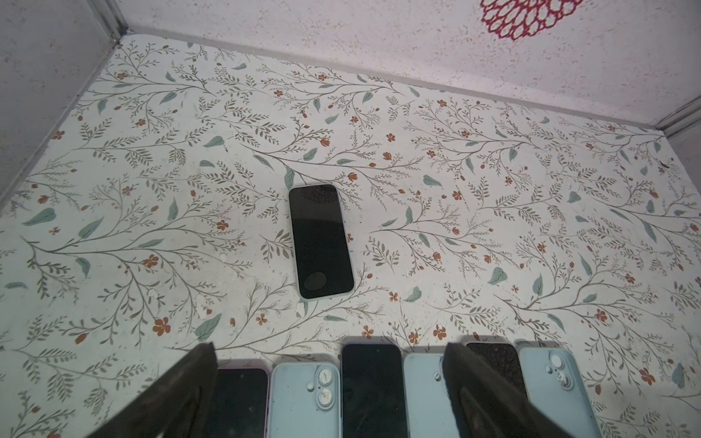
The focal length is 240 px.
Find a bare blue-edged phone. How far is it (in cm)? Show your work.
Pixel: (305, 385)
Edges: (269, 400), (340, 400)
Size in the image = 340 - 269 = 71 px
Physical size ≈ 7.6 cm
Depth = focal length · physical size / size in the image = 240 · 7.6 / 71 = 25.7 cm
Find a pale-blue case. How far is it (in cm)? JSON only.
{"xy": [432, 418], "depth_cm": 27.1}
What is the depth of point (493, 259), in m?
0.36
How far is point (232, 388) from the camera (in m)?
0.26
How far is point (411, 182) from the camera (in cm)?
39.7
